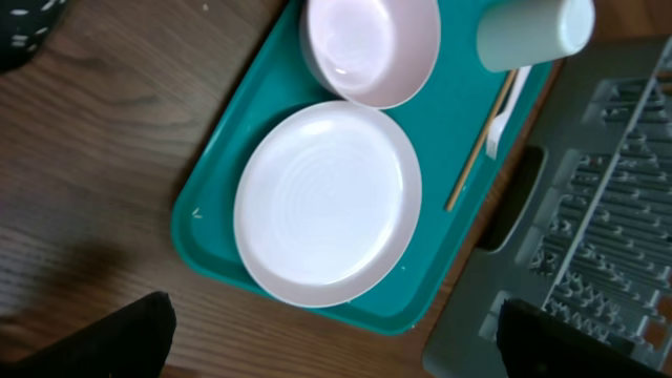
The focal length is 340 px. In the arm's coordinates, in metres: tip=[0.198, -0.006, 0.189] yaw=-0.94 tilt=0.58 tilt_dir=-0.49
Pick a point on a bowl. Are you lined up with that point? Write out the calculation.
Bowl: pixel (370, 38)
Spot straight below the gripper: (205, 185)
Error right in the image ≈ 0.143 m
Error up in the image ≈ 0.119 m
Image right, in the arm's axes = (cos(yaw), sin(yaw)) = (cos(-0.94), sin(-0.94)) = (0.590, -0.808)
Image up, in the arm's axes = (-sin(yaw), cos(yaw)) = (0.808, 0.590)
Move = error right × image right + error up × image up = 0.143 × (0.590, -0.808) + 0.119 × (0.808, 0.590) = (0.181, -0.045) m
Goal = tip + move = (0.198, -0.006) + (0.181, -0.045) = (0.379, -0.051) m
Distance to move = √(0.181² + (-0.045)²) = 0.187 m
Lined up (within 0.02 m)? 0.187 ≥ 0.02, so no
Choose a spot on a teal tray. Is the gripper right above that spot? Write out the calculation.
Teal tray: pixel (442, 117)
Spot straight below the gripper: (205, 185)
Error right in the image ≈ 0.245 m
Error up in the image ≈ 0.053 m
Image right, in the arm's axes = (cos(yaw), sin(yaw)) = (cos(-0.94), sin(-0.94)) = (0.590, -0.808)
Image up, in the arm's axes = (-sin(yaw), cos(yaw)) = (0.808, 0.590)
Move = error right × image right + error up × image up = 0.245 × (0.590, -0.808) + 0.053 × (0.808, 0.590) = (0.187, -0.167) m
Goal = tip + move = (0.198, -0.006) + (0.187, -0.167) = (0.385, -0.173) m
Distance to move = √(0.187² + (-0.167)²) = 0.251 m
Lined up (within 0.02 m)? 0.251 ≥ 0.02, so no
